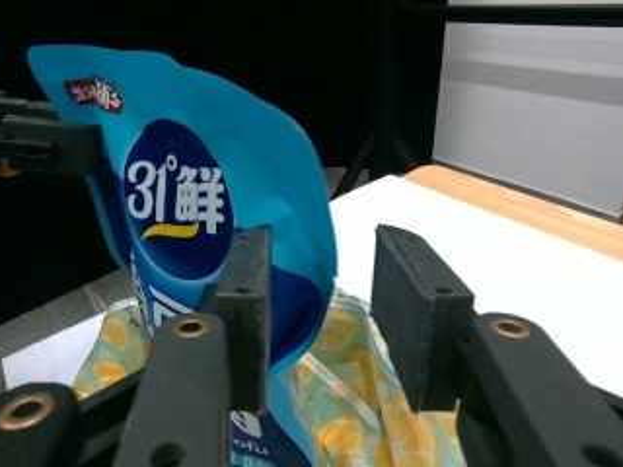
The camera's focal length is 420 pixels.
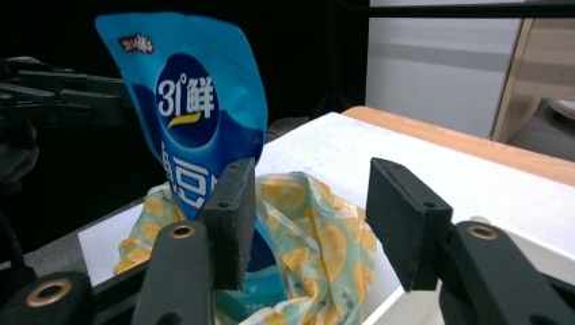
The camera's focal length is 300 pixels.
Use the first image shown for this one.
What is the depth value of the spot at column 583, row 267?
0.406m.
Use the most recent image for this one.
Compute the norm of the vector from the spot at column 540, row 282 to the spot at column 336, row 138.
Best guess: 0.488m.
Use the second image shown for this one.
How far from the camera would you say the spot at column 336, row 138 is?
I'd estimate 0.533m.
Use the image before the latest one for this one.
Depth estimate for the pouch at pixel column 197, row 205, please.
Depth: 0.158m.
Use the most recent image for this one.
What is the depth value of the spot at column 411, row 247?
Roughly 0.074m.
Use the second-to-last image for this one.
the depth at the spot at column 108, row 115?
I'd estimate 0.178m.
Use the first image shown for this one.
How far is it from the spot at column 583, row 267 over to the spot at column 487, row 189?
About 0.184m.
